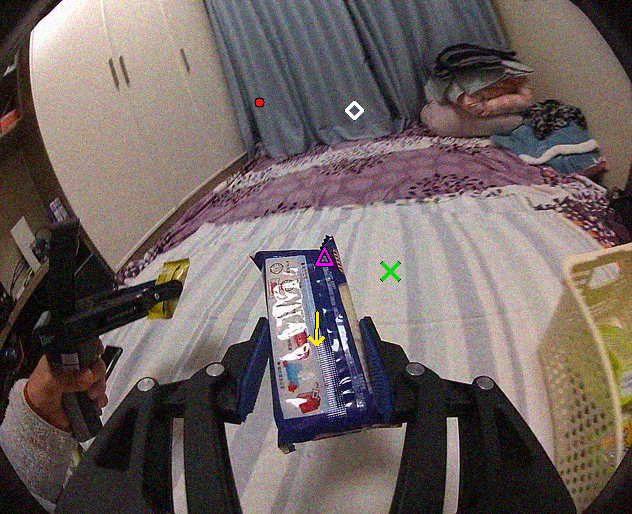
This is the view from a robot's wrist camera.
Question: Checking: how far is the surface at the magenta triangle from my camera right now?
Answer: I'd estimate 0.134 metres.

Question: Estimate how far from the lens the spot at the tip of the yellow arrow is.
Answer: 0.102 metres.

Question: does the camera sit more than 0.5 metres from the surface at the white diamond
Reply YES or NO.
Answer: YES.

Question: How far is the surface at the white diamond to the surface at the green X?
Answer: That's roughly 1.281 metres.

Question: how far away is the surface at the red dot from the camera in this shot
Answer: Its depth is about 1.280 metres.

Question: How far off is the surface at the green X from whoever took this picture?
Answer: The depth is 0.340 metres.

